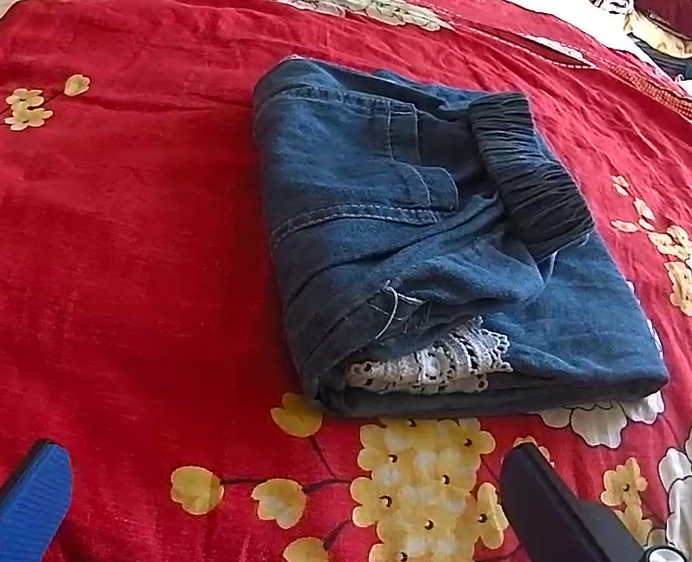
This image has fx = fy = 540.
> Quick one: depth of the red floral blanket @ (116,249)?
20.8 cm
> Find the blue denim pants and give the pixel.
(429,242)
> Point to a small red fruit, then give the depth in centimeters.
I can't find the small red fruit in this picture.
